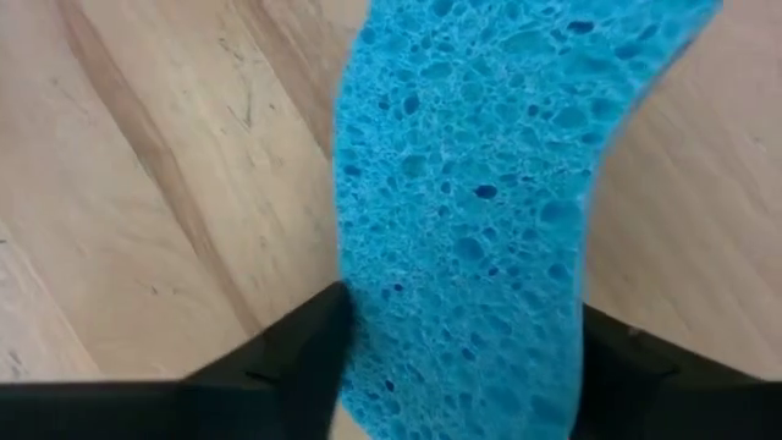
<question>What is the sponge at (475,209)'s position relative to the fingertips, in the tool frame?</question>
<answer>5 mm to the right, 33 mm up and 26 mm back, relative to the hand.</answer>
